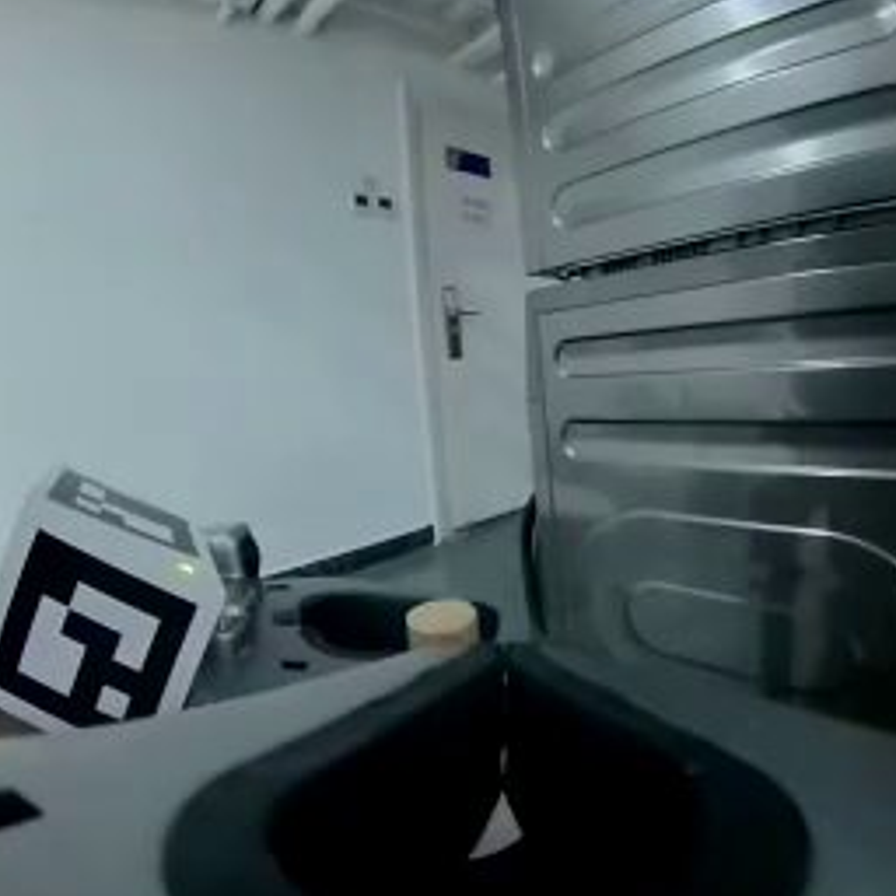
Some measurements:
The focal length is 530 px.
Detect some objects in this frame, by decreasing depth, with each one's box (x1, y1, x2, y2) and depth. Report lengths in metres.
- white door: [413, 94, 532, 536], 2.332 m
- beige cylindrical object: [406, 598, 480, 651], 0.211 m

